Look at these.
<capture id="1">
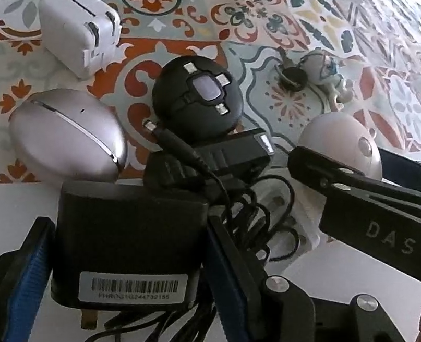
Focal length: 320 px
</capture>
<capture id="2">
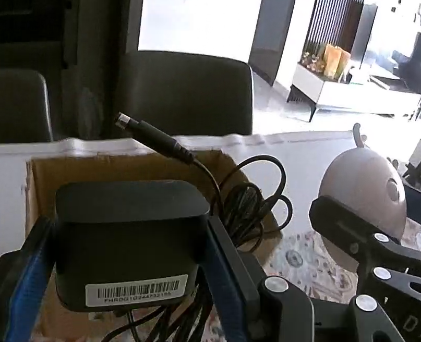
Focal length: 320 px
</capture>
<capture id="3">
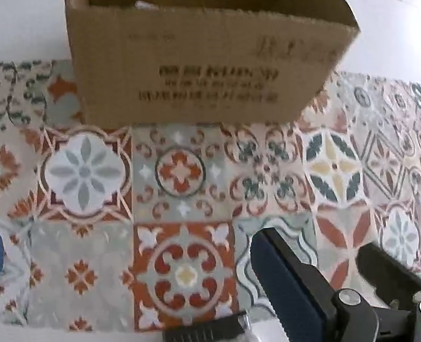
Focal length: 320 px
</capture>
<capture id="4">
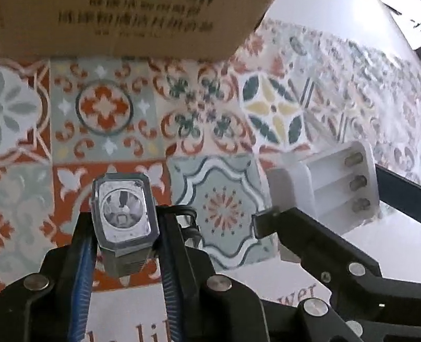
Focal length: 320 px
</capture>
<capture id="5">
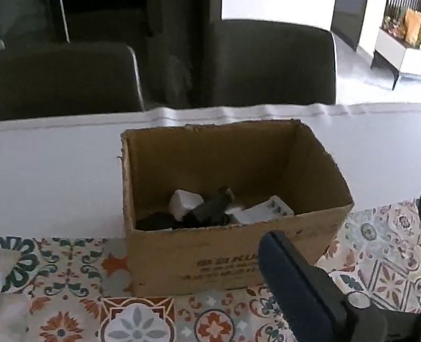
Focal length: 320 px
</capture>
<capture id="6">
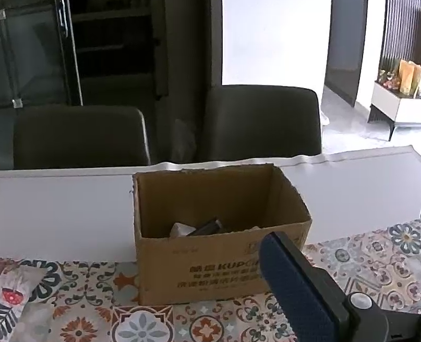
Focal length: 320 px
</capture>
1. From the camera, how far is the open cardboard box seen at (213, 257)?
41.1cm
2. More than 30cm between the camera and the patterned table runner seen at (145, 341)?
Yep
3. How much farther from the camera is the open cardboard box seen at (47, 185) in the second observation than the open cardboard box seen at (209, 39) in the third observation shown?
11.3cm
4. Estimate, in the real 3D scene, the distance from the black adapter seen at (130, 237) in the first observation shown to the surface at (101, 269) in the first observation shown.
1.4cm
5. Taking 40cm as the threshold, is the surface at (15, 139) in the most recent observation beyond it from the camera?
Yep
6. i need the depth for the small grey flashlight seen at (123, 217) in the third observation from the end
10.2cm
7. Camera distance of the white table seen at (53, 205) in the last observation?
62.7cm
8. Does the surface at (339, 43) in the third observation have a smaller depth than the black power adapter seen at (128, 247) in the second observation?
Nope
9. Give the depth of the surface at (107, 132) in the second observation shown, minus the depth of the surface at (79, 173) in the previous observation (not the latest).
121.5cm
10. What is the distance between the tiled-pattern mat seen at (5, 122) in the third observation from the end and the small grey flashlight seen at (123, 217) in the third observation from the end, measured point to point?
18.3cm
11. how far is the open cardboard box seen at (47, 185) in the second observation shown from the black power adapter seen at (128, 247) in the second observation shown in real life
27.9cm
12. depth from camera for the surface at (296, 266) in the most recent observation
9.9cm
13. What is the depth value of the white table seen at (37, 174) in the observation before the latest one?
50.1cm
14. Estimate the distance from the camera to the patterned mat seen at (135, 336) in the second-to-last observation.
34.5cm
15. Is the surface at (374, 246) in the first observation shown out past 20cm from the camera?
Nope
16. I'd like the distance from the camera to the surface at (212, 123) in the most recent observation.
96.7cm
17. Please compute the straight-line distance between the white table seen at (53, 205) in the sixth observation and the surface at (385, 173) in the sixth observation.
84.9cm
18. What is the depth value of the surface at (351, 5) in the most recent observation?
313.6cm
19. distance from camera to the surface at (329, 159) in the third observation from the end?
16.9cm
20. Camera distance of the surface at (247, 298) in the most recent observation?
49.0cm
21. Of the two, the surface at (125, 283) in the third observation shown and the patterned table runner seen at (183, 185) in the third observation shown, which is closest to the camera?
The surface at (125, 283) in the third observation shown
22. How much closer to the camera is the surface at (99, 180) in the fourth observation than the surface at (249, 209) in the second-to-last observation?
32.8cm
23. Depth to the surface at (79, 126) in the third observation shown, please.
30.7cm
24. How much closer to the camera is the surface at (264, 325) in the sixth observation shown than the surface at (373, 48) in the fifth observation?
212.6cm
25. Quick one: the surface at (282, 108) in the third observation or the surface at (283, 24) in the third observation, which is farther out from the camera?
The surface at (282, 108) in the third observation
